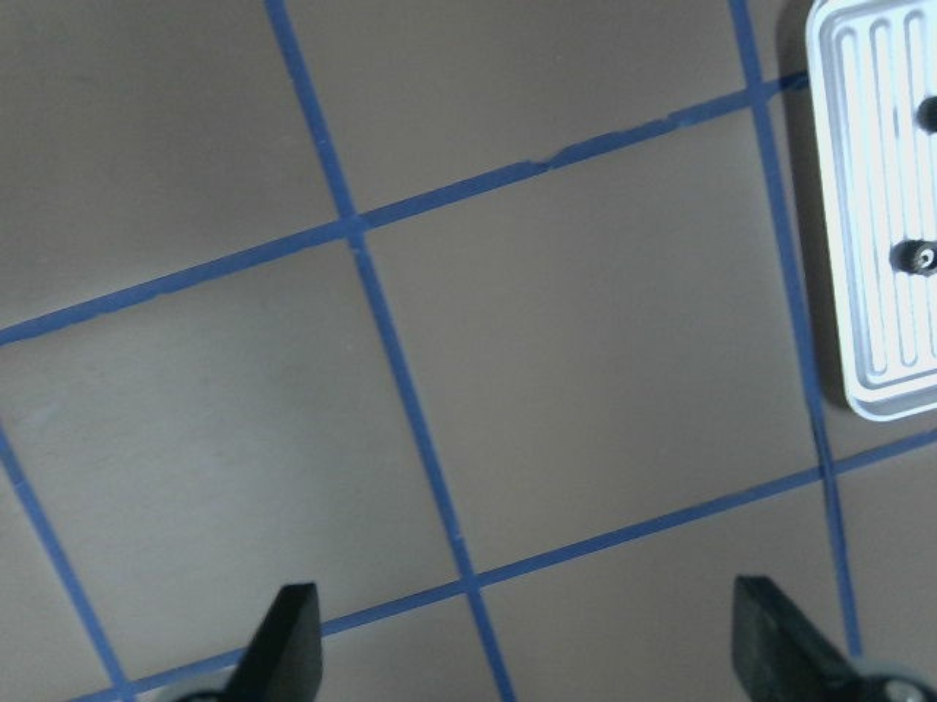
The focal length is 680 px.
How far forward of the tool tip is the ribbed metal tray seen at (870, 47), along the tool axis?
24.0cm
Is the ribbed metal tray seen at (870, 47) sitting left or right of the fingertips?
Right
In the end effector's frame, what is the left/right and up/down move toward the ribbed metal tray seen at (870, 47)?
21.3cm to the right, then 20.9cm up
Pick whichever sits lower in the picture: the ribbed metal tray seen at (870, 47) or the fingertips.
The fingertips
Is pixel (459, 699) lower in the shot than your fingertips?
Yes
